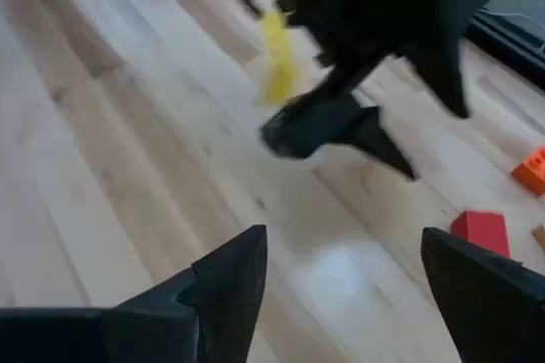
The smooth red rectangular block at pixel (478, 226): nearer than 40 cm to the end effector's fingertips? Yes.
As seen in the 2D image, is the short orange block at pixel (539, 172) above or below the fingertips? Above.
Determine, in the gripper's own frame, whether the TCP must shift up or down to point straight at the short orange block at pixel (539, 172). Down.
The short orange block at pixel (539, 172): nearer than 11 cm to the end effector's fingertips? No.
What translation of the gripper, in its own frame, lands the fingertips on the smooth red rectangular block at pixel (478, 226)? Right: 10.7 cm; down: 5.9 cm; forward: 11.8 cm.
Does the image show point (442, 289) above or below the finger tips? Below.
